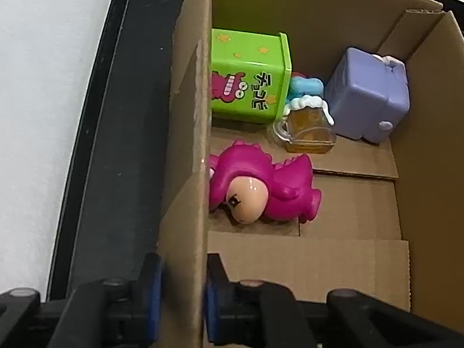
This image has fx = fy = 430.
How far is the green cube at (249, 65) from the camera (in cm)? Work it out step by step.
True size ≈ 4.9 cm
Edges: (246, 122), (252, 32)
Size in pixels = sqrt((252 - 246)^2 + (122 - 32)^2) = 90 px
Depth = focal length * true size / size in pixels = 430 * 4.9 / 90 = 23.4 cm
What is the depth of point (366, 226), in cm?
23.9
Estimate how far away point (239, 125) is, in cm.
24.8
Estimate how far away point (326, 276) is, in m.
0.21
